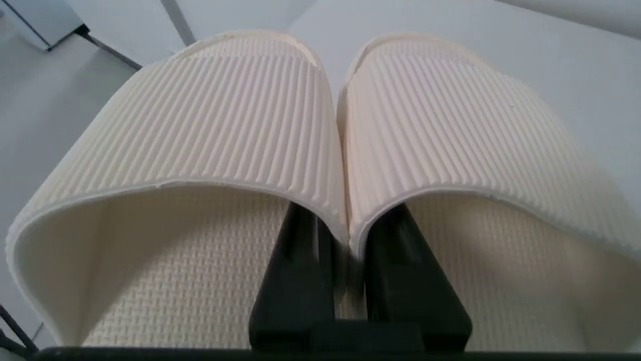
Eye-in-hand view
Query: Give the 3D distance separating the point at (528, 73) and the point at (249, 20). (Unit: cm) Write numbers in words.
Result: Forty-five centimetres
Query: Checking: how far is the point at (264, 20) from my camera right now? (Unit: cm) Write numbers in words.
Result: Fifty-five centimetres
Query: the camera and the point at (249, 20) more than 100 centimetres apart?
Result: No
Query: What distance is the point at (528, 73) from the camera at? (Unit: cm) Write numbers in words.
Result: Thirty-three centimetres
